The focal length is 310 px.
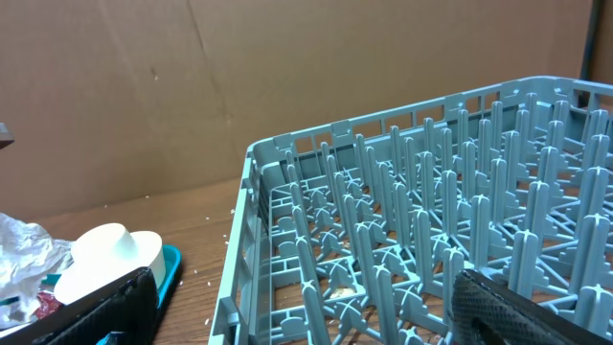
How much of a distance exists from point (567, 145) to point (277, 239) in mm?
437

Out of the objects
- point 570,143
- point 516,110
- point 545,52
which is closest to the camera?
point 570,143

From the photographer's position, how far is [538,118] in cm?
48.8

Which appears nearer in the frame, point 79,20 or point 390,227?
point 390,227

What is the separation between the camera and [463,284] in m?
0.09

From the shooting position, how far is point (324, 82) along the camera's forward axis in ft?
1.87

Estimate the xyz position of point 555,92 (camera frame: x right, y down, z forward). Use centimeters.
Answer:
(38.3, -12.0, 46.9)

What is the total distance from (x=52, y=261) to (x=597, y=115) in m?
0.72

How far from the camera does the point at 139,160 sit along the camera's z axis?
0.63m

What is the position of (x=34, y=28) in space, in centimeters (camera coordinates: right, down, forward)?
(-45.6, -24.1, 52.1)

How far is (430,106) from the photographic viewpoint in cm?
49.2

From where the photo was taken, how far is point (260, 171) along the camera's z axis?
18.89 inches

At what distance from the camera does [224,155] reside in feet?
2.06

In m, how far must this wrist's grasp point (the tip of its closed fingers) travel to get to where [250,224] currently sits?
0.23

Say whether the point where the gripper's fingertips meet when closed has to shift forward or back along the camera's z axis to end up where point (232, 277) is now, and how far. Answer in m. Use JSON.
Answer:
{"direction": "forward", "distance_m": 0.129}

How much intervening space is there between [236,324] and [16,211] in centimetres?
75.8

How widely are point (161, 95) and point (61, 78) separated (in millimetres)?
178

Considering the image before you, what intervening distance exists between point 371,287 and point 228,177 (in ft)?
1.43

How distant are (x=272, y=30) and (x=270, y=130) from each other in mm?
180

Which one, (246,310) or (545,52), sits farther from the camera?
(545,52)

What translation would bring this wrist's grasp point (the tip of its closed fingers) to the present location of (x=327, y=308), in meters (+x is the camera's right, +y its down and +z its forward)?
(0.022, 0.090, 0.189)

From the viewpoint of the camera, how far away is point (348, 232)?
1.180 ft

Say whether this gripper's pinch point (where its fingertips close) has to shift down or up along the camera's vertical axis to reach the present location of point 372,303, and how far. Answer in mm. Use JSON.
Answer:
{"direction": "down", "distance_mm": 87}

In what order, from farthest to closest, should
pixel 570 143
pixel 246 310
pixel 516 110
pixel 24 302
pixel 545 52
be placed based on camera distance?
pixel 545 52 > pixel 516 110 > pixel 570 143 > pixel 24 302 > pixel 246 310

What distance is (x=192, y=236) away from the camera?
1.579 ft

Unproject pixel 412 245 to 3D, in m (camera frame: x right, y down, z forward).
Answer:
(0.117, 0.080, 0.334)

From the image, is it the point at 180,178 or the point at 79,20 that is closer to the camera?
the point at 79,20
